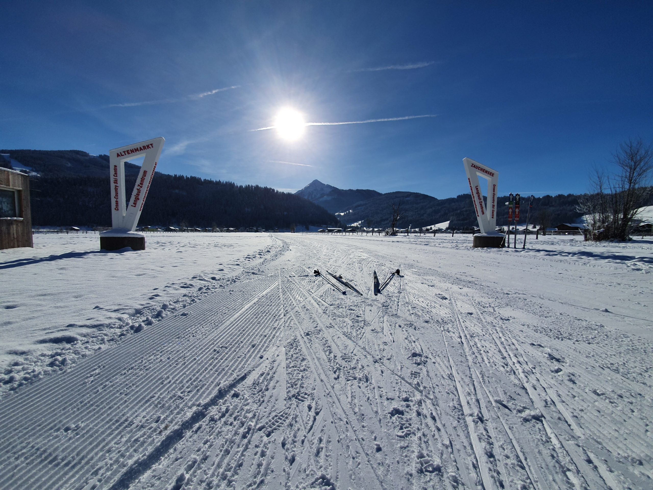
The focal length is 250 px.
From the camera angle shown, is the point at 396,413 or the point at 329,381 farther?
the point at 329,381

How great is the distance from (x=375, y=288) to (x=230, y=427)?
431cm

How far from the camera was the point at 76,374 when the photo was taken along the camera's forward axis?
8.38 ft

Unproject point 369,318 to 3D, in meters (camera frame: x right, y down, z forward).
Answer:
(0.70, 1.19, 4.12)

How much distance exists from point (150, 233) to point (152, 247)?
36.0 m

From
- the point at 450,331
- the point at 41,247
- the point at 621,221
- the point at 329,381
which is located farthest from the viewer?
the point at 621,221

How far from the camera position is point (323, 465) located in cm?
165

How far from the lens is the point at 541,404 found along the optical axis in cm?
219

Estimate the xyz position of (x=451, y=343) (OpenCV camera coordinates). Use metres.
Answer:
(1.60, 1.27, 3.27)

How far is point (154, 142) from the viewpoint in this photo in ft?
47.8

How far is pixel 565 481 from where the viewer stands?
1562 mm

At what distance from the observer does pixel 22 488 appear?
146 cm

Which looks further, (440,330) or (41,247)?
(41,247)

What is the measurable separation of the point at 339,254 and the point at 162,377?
11.3 m

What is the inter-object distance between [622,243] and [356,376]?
26.6 m

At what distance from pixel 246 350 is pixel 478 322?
11.3 ft

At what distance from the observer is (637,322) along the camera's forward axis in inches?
156

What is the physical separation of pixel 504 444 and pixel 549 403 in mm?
775

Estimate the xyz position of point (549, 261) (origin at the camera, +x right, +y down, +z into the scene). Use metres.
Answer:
(9.08, 0.69, 10.37)

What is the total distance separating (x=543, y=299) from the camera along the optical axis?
16.9 feet

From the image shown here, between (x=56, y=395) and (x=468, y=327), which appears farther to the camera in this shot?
(x=468, y=327)

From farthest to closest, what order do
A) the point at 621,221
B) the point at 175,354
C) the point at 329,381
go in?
the point at 621,221
the point at 175,354
the point at 329,381

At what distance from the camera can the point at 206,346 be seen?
317 cm
